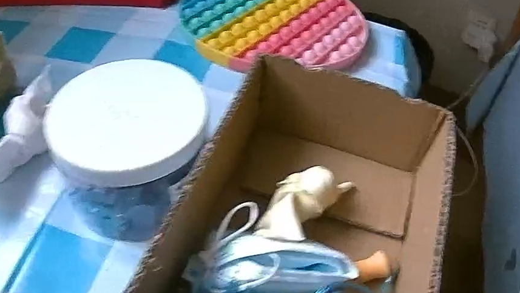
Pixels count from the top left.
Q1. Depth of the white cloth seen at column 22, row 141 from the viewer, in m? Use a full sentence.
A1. The camera is separated from the white cloth seen at column 22, row 141 by 0.318m.

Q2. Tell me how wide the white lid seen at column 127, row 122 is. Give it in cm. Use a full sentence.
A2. To grasp the white lid seen at column 127, row 122, the gripper must open about 9.9cm.

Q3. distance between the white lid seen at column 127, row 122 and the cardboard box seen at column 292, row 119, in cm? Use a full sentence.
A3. A string stretched from the white lid seen at column 127, row 122 to the cardboard box seen at column 292, row 119 would measure 13.1cm.

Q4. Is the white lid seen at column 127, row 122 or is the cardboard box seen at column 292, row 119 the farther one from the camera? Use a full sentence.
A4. For the white lid seen at column 127, row 122 versus the cardboard box seen at column 292, row 119, the deeper object is the cardboard box.

